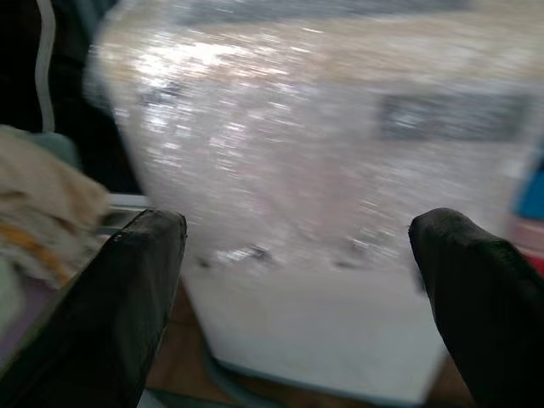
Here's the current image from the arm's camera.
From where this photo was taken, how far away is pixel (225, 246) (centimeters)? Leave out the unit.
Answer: 43.8
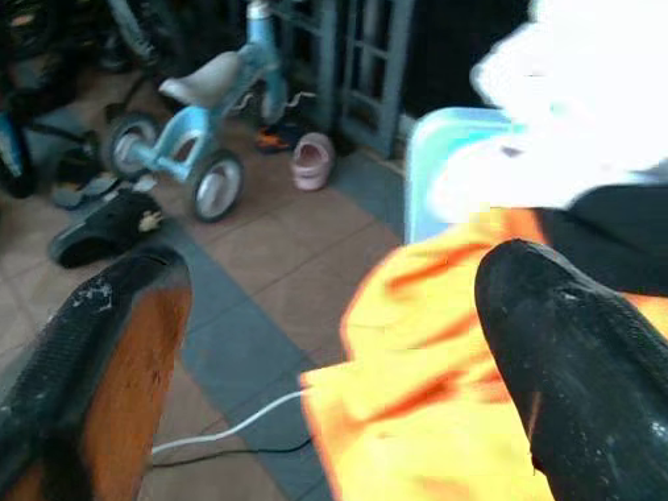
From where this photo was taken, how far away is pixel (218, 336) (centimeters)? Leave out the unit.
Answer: 98.7
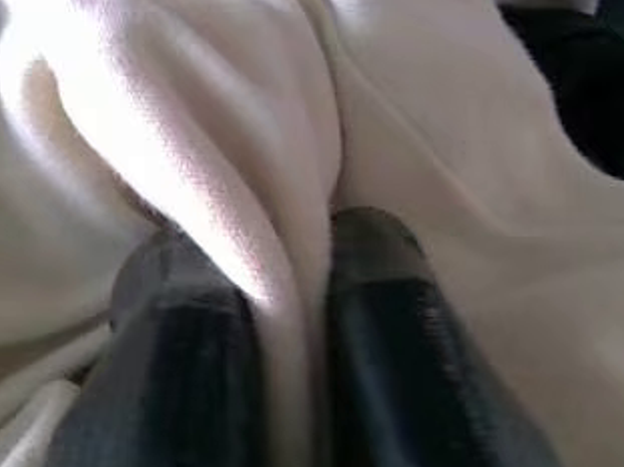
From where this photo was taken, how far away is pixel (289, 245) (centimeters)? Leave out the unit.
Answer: 8.0
